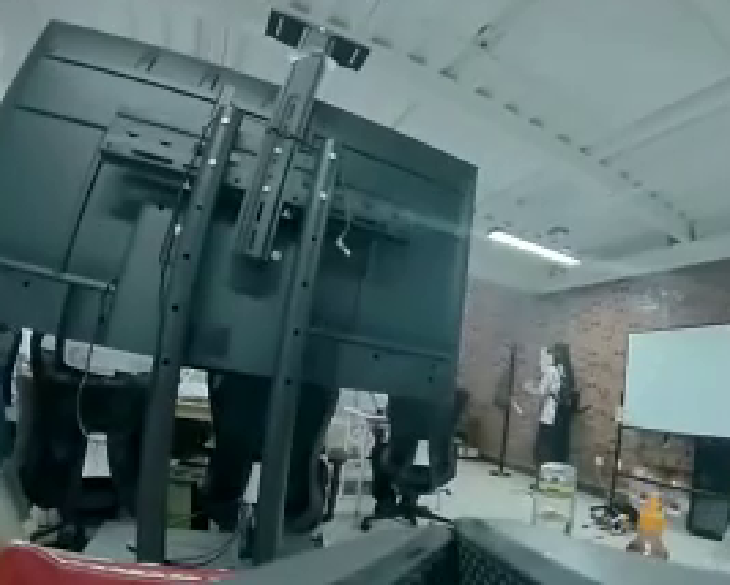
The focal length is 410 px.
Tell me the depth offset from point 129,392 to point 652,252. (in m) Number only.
2.41
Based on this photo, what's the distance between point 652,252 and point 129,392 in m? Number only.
4.88
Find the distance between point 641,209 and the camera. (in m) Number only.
3.26
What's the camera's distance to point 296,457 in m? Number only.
1.64
